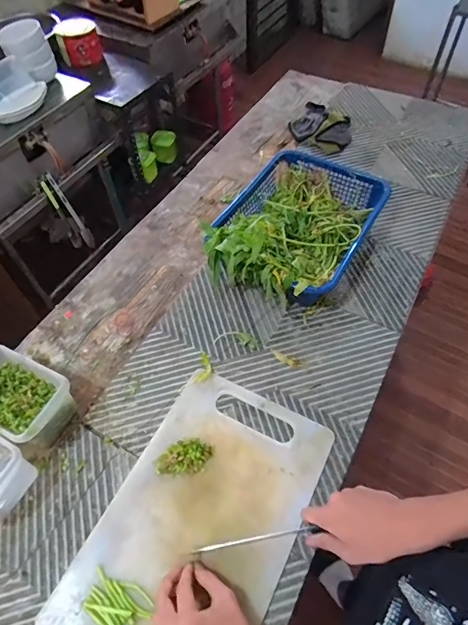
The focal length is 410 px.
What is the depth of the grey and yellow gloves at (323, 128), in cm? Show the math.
Edges: (289, 122), (348, 145)
Real size ≈ 16.0 cm
Size in the image = √((348 − 289)² + (145 − 122)²) = 63 px
Distance = focal length × real size ÷ size in the image = 410 × 16.0 ÷ 63 = 104.1 cm
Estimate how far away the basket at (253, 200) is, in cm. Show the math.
Edges: (390, 186), (289, 295)
Real size ≈ 28.6 cm
Size in the image = √((390 − 289)² + (295 − 186)²) = 149 px
Distance = focal length × real size ÷ size in the image = 410 × 28.6 ÷ 149 = 78.7 cm
